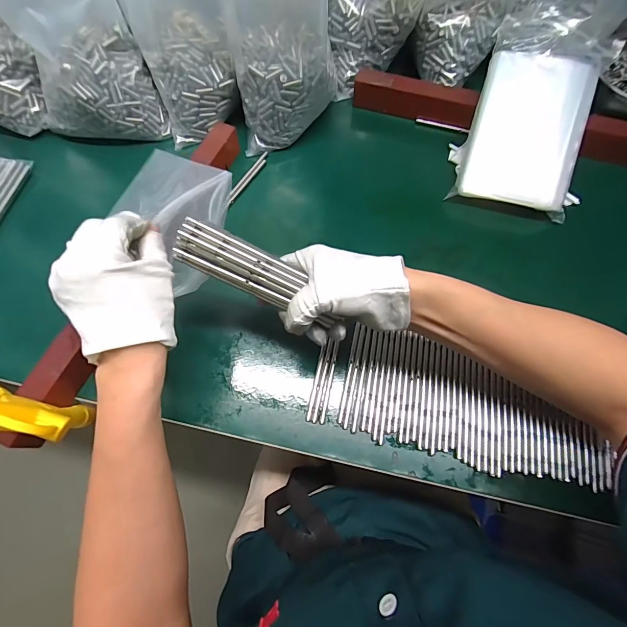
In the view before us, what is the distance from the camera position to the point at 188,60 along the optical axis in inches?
15.65

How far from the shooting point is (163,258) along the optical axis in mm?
266

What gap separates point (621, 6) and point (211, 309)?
606 millimetres

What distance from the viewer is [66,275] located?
21.9 cm

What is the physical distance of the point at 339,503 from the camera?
0.407 m

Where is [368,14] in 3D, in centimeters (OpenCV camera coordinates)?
(6.7, -36.4, 42.1)

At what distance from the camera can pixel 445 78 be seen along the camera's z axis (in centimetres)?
45.4

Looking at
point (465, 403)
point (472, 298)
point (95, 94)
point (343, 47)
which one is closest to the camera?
point (472, 298)

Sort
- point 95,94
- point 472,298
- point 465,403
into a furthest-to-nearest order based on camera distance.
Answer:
point 95,94 > point 465,403 > point 472,298

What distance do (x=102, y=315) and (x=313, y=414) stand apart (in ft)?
0.646

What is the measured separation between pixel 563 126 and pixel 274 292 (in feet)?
1.225

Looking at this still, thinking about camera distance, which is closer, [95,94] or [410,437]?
[410,437]

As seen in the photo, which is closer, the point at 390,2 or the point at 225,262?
the point at 225,262

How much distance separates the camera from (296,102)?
1.309 feet

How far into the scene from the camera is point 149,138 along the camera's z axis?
0.454m

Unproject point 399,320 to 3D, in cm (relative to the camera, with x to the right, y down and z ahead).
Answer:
(6.3, 0.5, 25.2)

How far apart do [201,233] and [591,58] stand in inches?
18.07

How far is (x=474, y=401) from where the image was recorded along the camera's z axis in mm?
330

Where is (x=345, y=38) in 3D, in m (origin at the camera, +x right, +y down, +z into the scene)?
(0.041, -0.355, 0.446)

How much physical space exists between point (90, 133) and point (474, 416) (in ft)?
1.850

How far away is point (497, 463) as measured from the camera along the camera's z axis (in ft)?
1.002

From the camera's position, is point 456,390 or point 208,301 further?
point 208,301

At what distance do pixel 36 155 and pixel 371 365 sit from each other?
0.548 metres
